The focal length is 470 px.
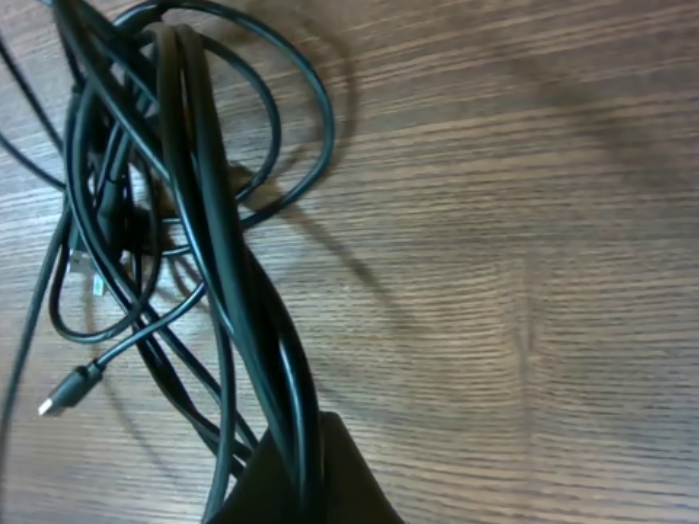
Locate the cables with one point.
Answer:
[198,220]

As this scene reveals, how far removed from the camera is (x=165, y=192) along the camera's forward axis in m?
0.176

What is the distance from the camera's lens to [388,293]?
161 mm

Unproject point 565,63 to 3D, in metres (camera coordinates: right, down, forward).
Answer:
(0.062, -0.057, 0.140)

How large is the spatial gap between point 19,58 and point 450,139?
0.613 feet

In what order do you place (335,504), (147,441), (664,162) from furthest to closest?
(147,441) → (664,162) → (335,504)

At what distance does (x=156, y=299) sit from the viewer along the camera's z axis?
7.28 inches

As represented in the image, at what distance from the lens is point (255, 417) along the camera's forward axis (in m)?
0.177

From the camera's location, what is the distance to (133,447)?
196mm

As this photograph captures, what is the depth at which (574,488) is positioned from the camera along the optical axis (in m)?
0.152

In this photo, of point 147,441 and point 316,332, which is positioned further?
point 147,441

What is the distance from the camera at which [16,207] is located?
201mm

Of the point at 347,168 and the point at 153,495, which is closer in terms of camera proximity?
the point at 347,168

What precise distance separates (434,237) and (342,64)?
0.213 ft

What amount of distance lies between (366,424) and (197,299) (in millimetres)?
75

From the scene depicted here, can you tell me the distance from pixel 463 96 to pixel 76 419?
0.208 meters

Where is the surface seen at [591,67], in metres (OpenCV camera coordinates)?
(0.068, -0.055, 0.139)

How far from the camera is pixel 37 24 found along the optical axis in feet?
0.617
